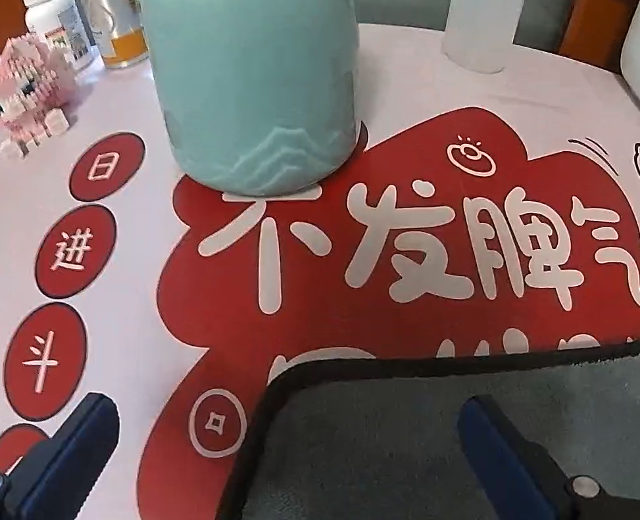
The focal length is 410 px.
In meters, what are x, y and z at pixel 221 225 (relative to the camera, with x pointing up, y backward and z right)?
(0.019, -0.212, -0.052)

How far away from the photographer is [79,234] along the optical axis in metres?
0.208

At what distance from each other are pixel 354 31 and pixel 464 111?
0.442ft

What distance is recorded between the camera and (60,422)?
150 mm

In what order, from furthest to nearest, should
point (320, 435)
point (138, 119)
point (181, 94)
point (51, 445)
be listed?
point (138, 119) > point (181, 94) > point (320, 435) > point (51, 445)

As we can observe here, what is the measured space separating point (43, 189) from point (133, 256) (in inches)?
4.18

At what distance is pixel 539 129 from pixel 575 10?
0.233 meters

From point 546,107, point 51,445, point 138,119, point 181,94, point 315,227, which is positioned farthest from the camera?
point 546,107

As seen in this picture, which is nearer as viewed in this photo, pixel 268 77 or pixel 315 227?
pixel 268 77

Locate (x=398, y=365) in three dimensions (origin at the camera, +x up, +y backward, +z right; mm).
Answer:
(-43, -160, 33)

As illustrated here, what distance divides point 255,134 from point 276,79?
0.095 ft

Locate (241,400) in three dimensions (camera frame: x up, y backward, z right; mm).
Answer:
(-59, -162, -33)

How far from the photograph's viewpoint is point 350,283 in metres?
0.194

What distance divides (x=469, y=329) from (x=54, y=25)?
405 millimetres

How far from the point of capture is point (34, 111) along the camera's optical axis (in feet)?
0.784

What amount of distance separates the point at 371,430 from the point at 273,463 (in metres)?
0.039

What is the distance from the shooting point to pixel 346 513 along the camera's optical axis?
12.7 cm

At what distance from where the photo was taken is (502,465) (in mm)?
83

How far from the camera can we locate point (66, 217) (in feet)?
0.704

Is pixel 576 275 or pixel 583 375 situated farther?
pixel 576 275

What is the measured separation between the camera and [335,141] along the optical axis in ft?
0.665

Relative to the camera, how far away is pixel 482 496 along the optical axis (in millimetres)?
130

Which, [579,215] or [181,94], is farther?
[579,215]
